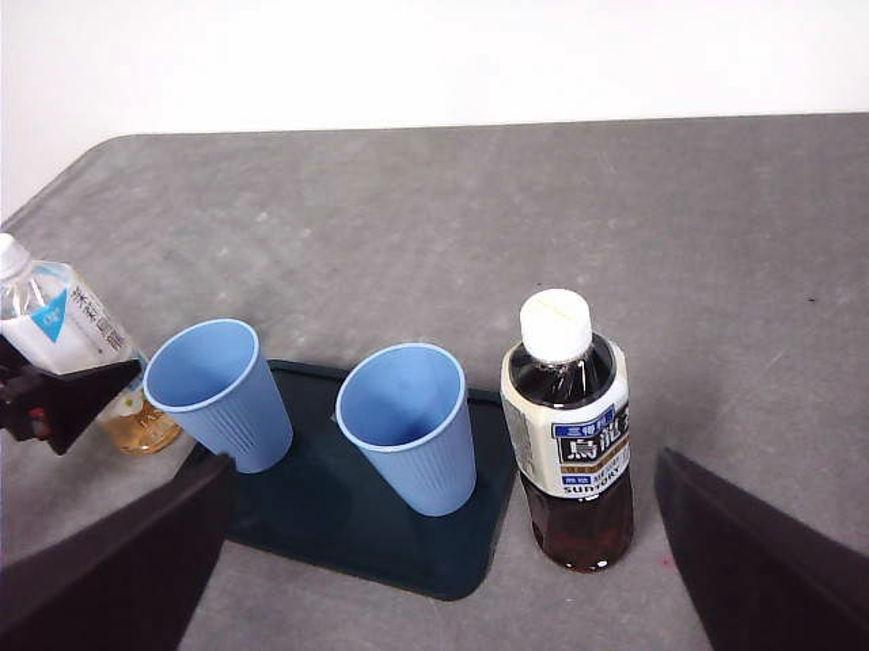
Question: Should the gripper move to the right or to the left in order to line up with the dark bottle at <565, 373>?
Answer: Right

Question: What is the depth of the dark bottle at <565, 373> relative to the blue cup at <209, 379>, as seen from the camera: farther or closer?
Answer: Closer

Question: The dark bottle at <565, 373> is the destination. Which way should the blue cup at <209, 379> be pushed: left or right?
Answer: Right

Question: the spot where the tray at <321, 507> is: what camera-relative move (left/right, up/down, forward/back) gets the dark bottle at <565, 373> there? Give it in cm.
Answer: 14.6 cm left; 11.4 cm down; 17.9 cm forward

